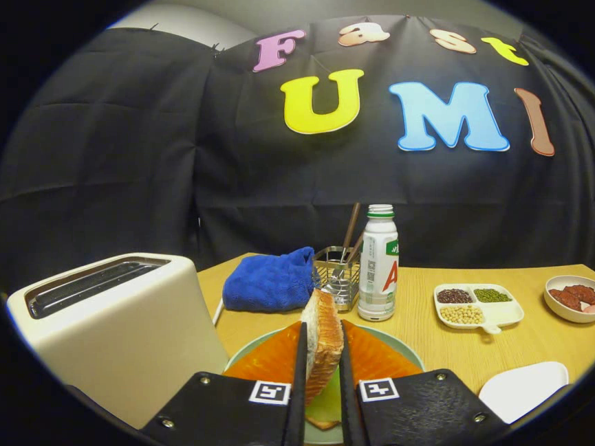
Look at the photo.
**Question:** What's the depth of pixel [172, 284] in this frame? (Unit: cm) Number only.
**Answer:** 14.2

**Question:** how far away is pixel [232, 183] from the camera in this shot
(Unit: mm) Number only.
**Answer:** 862

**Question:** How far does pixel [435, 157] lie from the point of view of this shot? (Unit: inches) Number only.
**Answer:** 20.2

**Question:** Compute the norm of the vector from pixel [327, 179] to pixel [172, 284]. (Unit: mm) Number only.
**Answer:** 605

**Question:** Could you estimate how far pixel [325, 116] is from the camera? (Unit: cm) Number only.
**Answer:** 66.1

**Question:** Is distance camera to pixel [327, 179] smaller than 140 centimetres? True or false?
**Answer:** true

